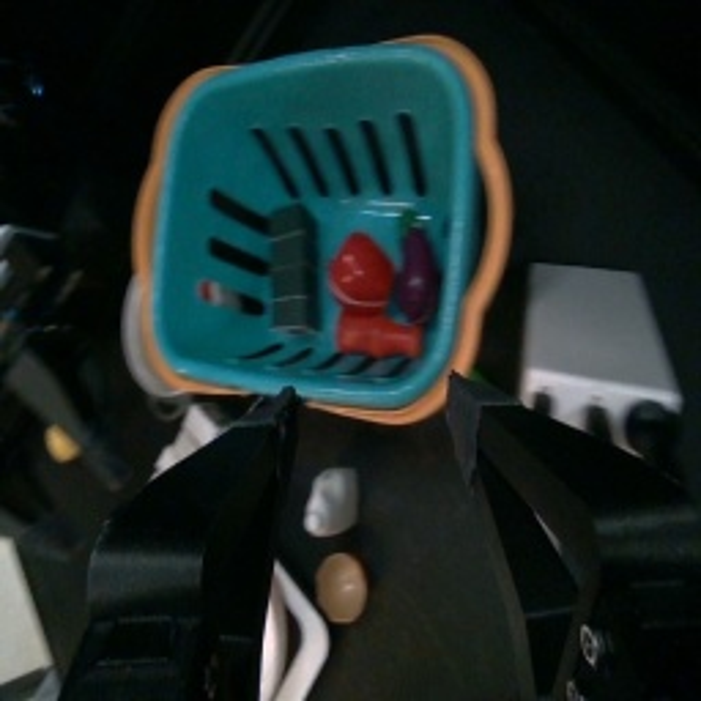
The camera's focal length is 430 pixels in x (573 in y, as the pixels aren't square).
Prompt: Is pixel (321, 97) nearer to the point the photo was taken from than pixel (308, 502)?
(A) No
(B) Yes
Response: (B) Yes

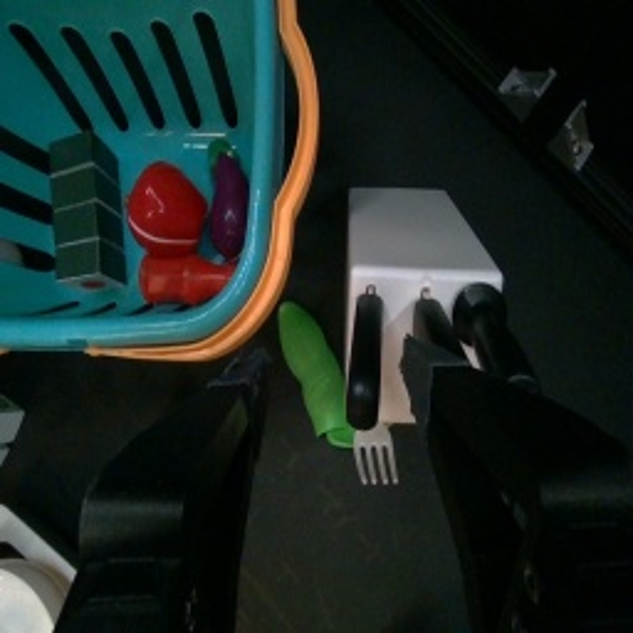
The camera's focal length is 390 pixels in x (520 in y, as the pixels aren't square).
Prompt: Is pixel (498, 246) nearer to the point the photo was taken from than pixel (396, 349)?
(A) No
(B) Yes
Response: (A) No

